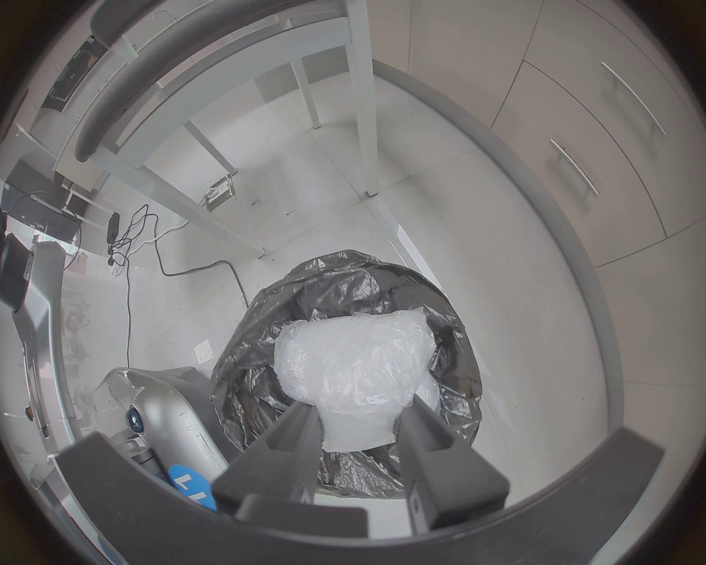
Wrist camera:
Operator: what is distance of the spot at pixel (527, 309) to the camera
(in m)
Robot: 0.365 m, roughly.
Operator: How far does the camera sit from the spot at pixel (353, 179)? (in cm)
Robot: It's 48.7 cm away.
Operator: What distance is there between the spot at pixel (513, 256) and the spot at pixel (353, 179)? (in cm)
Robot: About 47.1 cm, straight-line.
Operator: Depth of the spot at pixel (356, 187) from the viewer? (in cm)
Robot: 48.0 cm.
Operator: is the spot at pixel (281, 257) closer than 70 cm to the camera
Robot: Yes
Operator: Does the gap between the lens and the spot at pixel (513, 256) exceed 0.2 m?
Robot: Yes
